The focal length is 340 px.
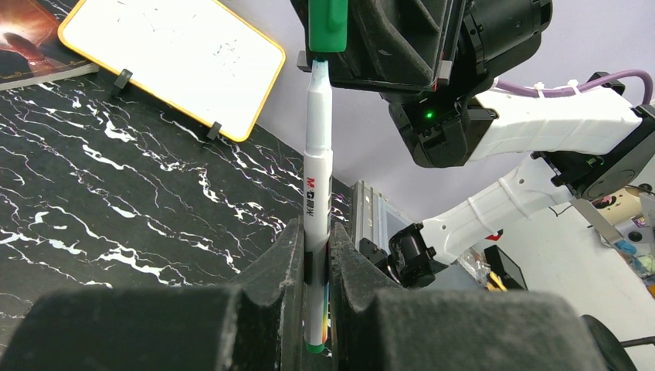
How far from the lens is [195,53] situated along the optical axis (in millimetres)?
547

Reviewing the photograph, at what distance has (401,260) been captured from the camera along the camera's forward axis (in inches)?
20.48

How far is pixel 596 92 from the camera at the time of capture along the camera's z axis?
345 mm

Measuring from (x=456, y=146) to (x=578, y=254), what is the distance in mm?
2699

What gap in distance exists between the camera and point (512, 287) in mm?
2358

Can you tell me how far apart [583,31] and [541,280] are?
7.786 feet

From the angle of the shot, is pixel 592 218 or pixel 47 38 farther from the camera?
pixel 592 218

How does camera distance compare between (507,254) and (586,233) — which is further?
(507,254)

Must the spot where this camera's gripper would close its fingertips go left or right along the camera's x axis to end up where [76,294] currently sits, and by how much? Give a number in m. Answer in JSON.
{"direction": "left", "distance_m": 0.023}

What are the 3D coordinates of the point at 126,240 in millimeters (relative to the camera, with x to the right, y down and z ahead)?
(-219, 58, 372)

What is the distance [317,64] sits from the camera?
10.3 centimetres

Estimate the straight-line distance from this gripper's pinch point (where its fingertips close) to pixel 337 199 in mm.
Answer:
552

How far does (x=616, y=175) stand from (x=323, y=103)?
1.392ft

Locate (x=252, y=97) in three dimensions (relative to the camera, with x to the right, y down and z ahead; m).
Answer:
(-0.122, -0.162, 0.590)

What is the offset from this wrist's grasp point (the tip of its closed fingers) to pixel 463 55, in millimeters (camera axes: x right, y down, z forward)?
(104, -114, 88)

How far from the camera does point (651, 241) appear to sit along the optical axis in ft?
2.35

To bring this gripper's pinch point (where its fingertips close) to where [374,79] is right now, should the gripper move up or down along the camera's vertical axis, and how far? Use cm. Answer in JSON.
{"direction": "up", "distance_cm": 7.1}

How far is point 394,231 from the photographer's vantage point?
2.523ft

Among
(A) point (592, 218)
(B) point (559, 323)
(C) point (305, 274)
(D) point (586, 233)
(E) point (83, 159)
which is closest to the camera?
(B) point (559, 323)

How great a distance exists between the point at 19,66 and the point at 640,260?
115.37 inches

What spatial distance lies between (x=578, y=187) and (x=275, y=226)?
1.350 ft

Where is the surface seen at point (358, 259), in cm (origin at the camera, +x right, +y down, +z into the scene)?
(1.1, 2.1, 9.8)

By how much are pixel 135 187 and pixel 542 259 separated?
286.1 cm

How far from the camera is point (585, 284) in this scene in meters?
2.18

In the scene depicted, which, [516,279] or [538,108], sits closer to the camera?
[538,108]

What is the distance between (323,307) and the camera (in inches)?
4.96

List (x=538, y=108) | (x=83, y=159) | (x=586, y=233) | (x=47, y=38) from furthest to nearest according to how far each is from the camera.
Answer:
(x=586, y=233) → (x=47, y=38) → (x=83, y=159) → (x=538, y=108)
